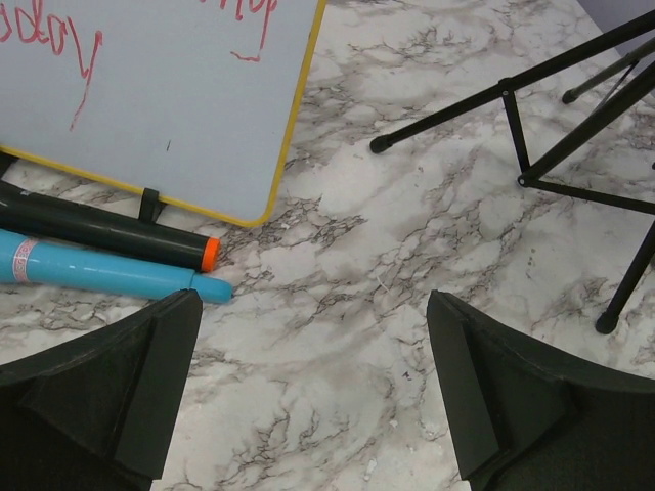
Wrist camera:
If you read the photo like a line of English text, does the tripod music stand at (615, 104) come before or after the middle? after
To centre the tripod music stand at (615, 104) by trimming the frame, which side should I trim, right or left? left
